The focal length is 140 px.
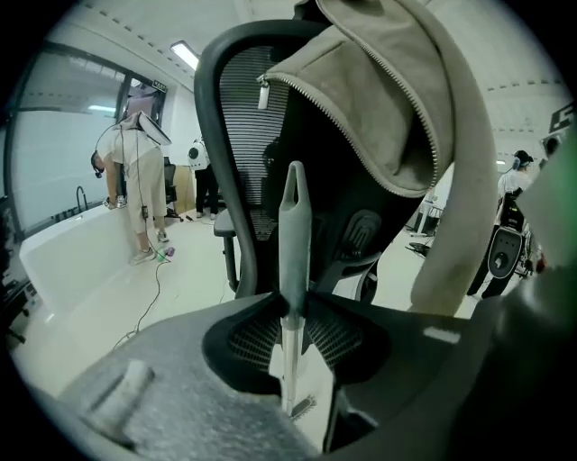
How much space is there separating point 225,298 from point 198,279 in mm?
318

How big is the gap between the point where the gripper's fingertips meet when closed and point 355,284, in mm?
221

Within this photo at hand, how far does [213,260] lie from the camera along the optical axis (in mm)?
1193

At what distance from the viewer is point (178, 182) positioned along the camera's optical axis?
2085 millimetres

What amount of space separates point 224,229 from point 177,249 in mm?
1362

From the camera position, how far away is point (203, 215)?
92.84 inches

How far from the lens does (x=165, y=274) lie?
89.5 cm

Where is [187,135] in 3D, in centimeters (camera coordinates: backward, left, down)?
(-197.9, 199.1, -183.6)

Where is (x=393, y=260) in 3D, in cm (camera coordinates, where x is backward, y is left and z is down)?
(-143.6, -129.8, 39.9)

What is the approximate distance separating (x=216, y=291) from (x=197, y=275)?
0.264 m

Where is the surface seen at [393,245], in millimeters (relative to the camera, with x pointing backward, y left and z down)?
(-1849, -1651, 264)

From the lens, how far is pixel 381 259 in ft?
4.733

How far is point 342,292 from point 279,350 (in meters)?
0.600

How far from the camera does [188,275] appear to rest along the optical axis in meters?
0.948

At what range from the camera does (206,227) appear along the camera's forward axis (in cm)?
188.1

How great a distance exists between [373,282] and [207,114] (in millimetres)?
568

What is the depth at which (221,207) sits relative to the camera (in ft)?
9.290

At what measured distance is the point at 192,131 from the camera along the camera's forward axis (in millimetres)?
2032

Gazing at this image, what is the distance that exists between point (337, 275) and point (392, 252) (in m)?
1.955

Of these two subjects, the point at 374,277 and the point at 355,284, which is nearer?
the point at 355,284

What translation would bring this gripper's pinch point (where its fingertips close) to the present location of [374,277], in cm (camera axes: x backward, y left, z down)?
(-28.8, -27.6, 11.1)
